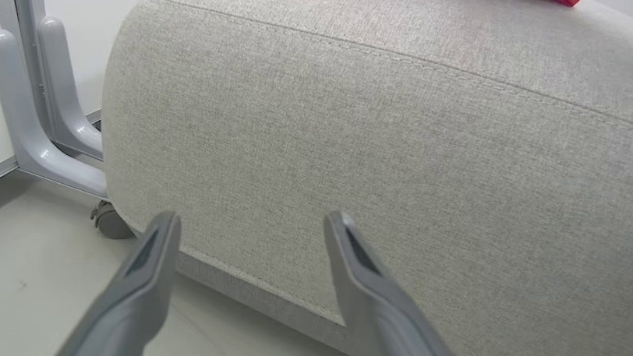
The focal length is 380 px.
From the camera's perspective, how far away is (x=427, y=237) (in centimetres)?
26.5

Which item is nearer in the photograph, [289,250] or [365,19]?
[365,19]

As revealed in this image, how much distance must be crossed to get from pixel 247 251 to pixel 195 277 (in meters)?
0.117

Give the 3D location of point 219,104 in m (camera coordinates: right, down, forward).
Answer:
(-0.071, -0.054, 0.275)

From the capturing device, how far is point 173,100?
28.6 centimetres

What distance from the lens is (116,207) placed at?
1.242 ft

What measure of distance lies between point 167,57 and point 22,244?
37.4 cm

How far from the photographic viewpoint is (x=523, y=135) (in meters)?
0.235

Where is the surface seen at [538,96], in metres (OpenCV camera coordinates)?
(0.126, -0.047, 0.237)

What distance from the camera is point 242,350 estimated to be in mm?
414

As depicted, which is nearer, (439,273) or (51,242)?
(439,273)

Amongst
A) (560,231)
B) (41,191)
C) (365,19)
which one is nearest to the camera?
(560,231)

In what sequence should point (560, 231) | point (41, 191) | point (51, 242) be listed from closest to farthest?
point (560, 231) < point (51, 242) < point (41, 191)

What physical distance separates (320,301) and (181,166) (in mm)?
165

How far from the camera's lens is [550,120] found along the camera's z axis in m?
0.234

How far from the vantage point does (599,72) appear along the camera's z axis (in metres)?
0.249

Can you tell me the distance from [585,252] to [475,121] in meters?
0.099

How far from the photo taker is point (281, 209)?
29.3cm

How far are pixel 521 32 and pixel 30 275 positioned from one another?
55.2 cm

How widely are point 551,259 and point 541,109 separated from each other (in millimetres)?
89

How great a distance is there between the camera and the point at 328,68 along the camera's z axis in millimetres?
255

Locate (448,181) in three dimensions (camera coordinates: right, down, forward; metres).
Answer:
(0.080, 0.003, 0.247)

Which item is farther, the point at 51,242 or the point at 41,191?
the point at 41,191
